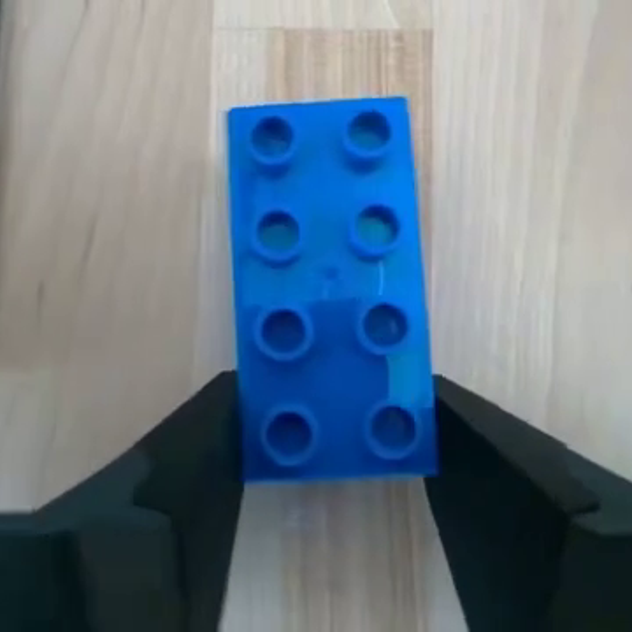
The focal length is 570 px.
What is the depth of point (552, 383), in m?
0.11
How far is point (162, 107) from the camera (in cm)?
11.8
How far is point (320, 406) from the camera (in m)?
0.09
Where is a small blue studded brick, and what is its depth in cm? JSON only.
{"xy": [327, 253], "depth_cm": 9.4}
